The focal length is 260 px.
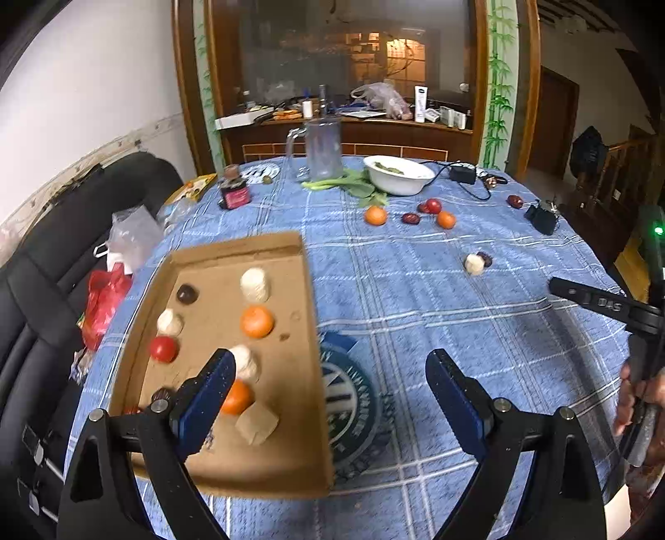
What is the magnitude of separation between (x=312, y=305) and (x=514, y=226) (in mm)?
445

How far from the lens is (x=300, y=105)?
38.55 inches

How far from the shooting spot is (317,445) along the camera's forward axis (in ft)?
0.578

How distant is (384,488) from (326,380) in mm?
112

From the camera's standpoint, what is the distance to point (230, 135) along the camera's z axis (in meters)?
1.090

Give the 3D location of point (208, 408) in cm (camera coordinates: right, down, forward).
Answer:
(-4.5, 4.7, 7.7)

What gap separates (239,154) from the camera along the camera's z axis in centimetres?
115.9

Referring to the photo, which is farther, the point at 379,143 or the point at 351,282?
the point at 379,143

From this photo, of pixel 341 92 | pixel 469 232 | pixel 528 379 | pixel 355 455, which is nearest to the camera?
pixel 355 455

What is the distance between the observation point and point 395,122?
0.861m

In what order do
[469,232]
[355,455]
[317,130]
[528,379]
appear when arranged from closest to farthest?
[355,455], [528,379], [469,232], [317,130]

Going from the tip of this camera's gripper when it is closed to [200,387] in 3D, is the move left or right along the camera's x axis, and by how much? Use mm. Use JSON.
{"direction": "left", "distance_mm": 47}

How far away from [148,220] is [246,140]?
0.678 metres

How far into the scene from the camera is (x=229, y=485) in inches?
5.70

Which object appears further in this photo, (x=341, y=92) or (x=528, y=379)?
(x=341, y=92)

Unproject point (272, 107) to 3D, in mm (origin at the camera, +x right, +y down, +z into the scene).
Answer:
(-298, -878, 1061)

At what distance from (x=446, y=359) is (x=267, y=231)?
35.3 cm

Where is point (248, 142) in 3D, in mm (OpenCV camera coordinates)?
(-413, -685, 1092)

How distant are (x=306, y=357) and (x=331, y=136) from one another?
0.437 meters

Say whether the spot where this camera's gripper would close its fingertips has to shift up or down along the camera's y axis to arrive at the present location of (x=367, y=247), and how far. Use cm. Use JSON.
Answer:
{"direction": "up", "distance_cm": 8.2}

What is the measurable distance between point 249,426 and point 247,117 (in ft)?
3.969

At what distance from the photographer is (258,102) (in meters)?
1.116

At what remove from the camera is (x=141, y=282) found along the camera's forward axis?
1.047 feet

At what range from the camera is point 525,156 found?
797 millimetres

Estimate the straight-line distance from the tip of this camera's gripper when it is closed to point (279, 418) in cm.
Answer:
11.4

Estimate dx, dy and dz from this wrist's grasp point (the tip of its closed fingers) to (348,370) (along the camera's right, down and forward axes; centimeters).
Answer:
(1.6, 4.9, 9.7)
